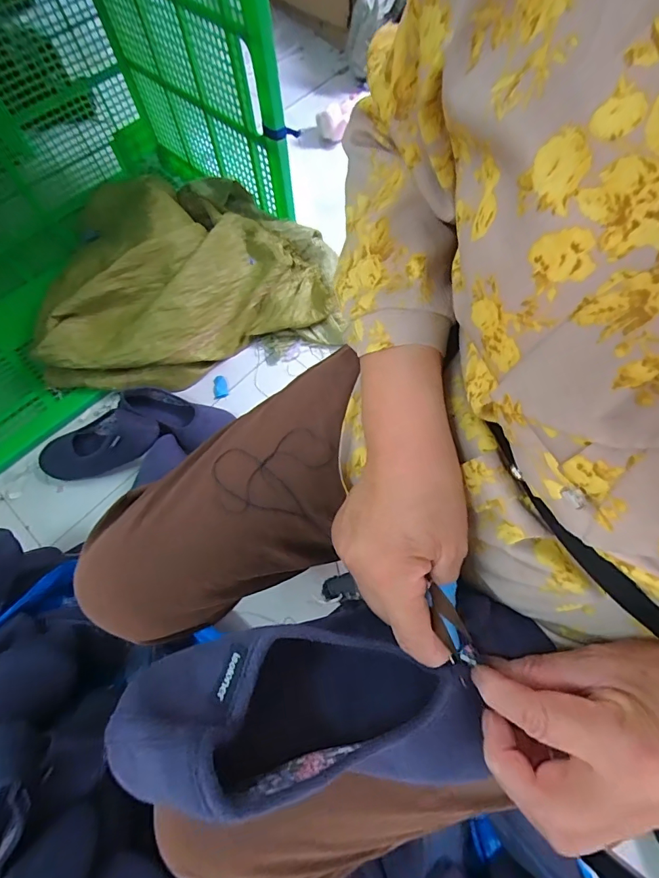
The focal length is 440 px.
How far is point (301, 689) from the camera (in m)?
0.211
